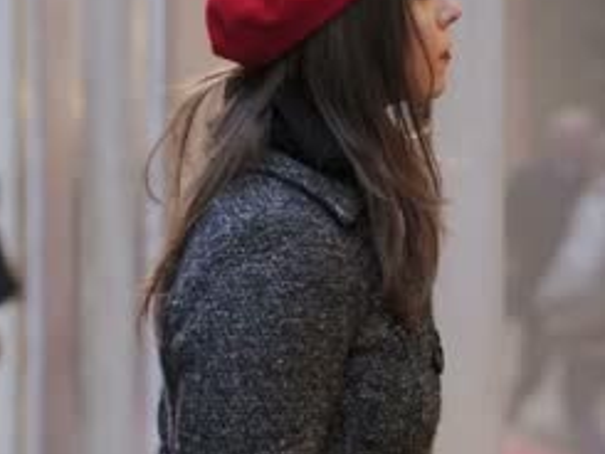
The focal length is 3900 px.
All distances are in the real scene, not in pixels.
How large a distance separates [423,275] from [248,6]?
341 millimetres

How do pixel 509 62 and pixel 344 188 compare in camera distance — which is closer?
pixel 344 188

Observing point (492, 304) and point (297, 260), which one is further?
point (492, 304)

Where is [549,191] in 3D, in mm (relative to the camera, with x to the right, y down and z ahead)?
(429, -62, 6773)

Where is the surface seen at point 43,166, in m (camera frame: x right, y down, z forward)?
(-0.96, -0.22, 14.40)

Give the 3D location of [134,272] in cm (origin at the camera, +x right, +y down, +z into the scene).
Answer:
(-48, 13, 1117)

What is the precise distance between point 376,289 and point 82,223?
8253 mm

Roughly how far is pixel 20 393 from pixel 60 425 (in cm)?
569

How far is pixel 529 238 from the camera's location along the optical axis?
686 cm

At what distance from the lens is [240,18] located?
415 cm

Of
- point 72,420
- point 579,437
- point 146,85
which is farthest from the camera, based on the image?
point 72,420

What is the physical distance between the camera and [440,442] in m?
6.94

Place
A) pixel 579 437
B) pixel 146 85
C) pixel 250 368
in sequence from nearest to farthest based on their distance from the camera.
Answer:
pixel 250 368 < pixel 579 437 < pixel 146 85

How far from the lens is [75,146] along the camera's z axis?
12.7m

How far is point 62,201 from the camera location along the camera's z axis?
13304 millimetres

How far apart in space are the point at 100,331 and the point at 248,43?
25.7ft

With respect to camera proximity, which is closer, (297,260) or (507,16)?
(297,260)

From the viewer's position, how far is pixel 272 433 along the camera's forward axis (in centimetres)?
383

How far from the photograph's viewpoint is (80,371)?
1238 centimetres

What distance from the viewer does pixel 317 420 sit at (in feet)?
12.7

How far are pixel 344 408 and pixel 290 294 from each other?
0.21 m

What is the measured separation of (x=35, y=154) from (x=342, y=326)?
10.8 metres

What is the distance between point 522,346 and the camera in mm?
6876
